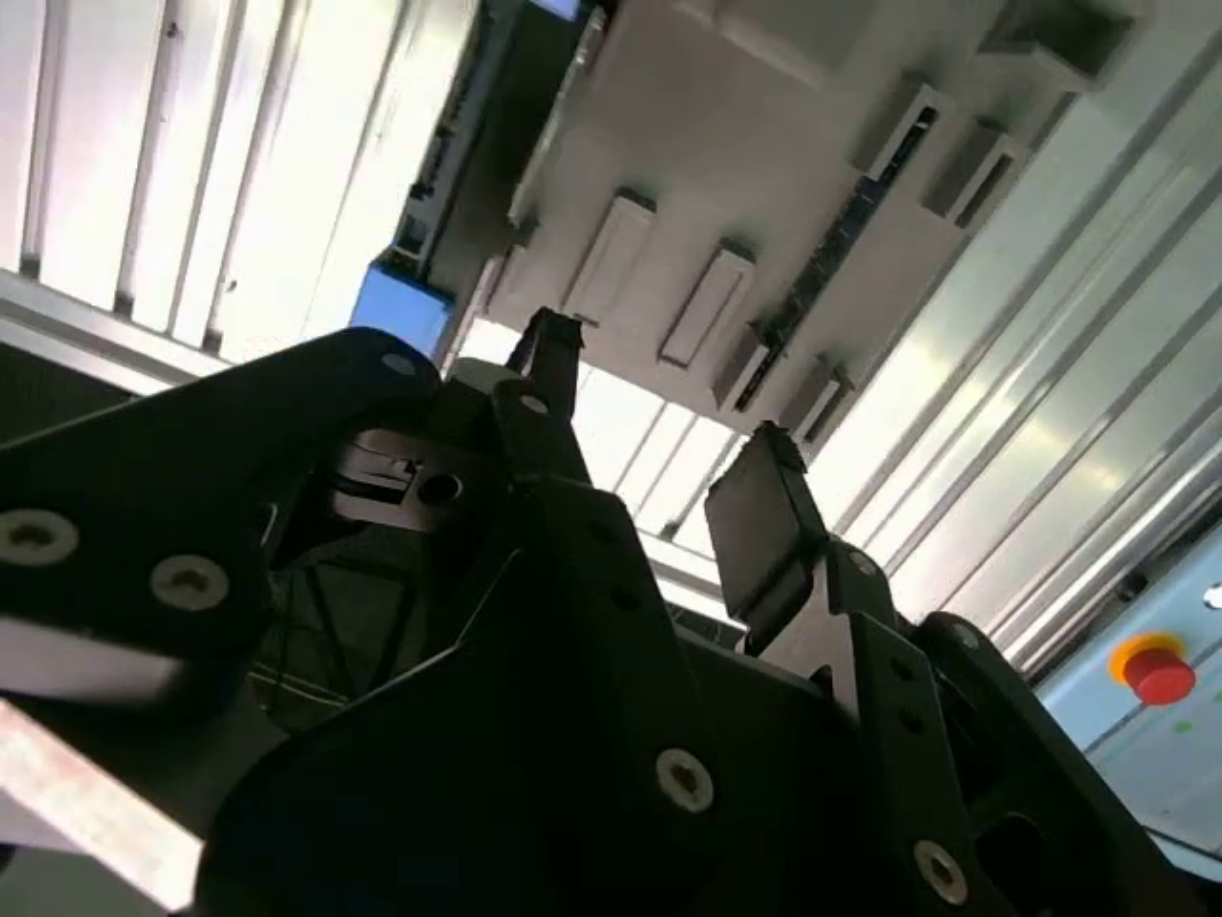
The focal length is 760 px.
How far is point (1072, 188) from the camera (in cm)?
31.2
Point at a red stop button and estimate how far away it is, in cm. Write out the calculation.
Pixel: (1159, 677)
Endpoints: (1138, 697), (1178, 657)
Size in the image = √((1178 - 1138)² + (697 - 657)²) = 57 px
Physical size ≈ 2.9 cm
Distance from the camera = focal length × physical size / size in the image = 760 × 2.9 / 57 = 38.7 cm
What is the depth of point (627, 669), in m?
0.07
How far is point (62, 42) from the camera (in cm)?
28.6
